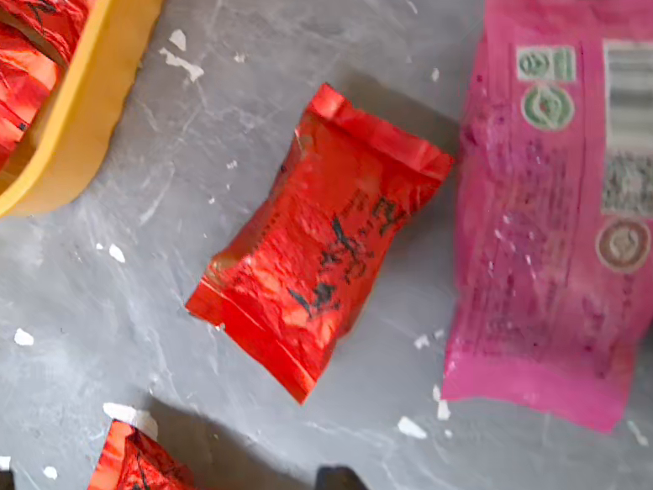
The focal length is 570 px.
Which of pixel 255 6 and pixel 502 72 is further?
pixel 255 6

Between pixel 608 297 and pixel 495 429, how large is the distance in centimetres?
6.1

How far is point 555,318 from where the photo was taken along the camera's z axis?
208mm

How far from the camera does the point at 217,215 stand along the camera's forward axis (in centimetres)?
24.1

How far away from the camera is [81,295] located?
0.24 m

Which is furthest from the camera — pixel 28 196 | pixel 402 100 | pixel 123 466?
pixel 402 100

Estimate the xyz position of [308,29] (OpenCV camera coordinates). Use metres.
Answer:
(-0.008, -0.085, 0.241)

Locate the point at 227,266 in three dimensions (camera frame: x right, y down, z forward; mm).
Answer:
(-37, 7, 209)

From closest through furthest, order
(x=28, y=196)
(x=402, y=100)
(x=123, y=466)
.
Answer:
(x=28, y=196) < (x=123, y=466) < (x=402, y=100)

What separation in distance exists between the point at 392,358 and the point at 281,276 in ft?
0.19

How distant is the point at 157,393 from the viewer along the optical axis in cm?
24.1

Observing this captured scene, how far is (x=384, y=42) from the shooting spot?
239 mm

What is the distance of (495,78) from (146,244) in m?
0.14

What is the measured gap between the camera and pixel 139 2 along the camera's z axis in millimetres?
210

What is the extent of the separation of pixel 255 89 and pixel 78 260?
0.11 metres

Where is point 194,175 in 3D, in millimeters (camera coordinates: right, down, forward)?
(-57, -28, 241)

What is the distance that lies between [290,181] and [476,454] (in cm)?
11.1

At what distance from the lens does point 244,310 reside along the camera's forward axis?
212mm

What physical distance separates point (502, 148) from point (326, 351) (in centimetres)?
8.4

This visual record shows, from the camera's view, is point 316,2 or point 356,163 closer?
point 356,163

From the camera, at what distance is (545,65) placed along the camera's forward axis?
0.659 feet

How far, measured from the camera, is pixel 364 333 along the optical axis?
23.8 cm
